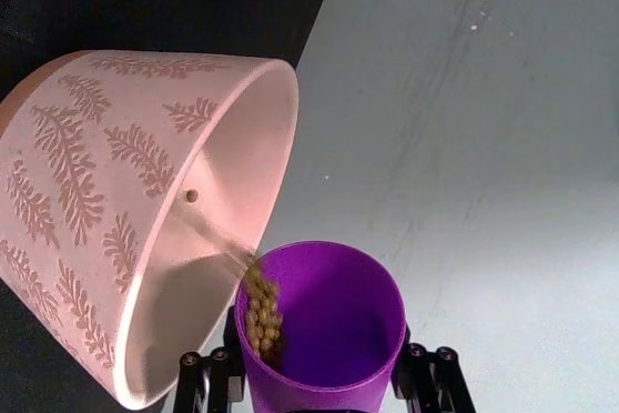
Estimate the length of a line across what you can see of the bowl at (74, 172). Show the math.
Actual span ≈ 9.8 cm
Edges: (53, 337), (181, 53)
Apparent span = √((181 - 53)² + (337 - 53)²) = 312 px
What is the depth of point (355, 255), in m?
0.158
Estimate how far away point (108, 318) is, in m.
0.110
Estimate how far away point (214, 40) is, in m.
0.272
